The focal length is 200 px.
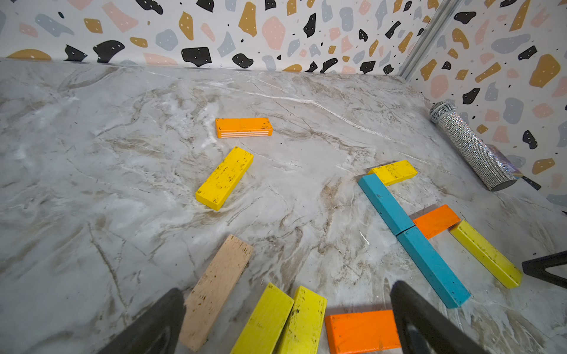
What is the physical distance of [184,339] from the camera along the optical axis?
0.15 meters

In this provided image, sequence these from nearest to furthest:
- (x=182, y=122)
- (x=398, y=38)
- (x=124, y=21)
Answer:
1. (x=182, y=122)
2. (x=124, y=21)
3. (x=398, y=38)

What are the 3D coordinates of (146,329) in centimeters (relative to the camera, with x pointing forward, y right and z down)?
(7.2, -4.8, 4.9)

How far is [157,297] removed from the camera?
0.574ft

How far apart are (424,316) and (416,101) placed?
637 millimetres

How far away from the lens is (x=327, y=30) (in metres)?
0.48

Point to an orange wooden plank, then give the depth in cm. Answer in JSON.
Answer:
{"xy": [359, 330], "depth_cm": 18.5}

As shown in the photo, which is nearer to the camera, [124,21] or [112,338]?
[112,338]

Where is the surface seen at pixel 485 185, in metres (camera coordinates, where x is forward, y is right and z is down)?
(0.397, 0.410, 0.002)

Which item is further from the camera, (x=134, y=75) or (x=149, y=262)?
(x=134, y=75)

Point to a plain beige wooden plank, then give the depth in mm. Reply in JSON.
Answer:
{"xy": [214, 291], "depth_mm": 175}

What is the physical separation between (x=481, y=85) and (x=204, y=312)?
782 millimetres

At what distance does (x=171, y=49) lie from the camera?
389mm

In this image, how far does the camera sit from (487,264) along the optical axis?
0.27 m

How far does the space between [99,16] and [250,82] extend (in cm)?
25.4

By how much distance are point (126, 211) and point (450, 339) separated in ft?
0.86

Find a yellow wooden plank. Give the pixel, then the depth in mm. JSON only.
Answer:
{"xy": [303, 318], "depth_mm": 179}

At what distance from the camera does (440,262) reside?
0.25 meters

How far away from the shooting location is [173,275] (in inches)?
7.36

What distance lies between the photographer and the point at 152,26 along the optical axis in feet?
1.17
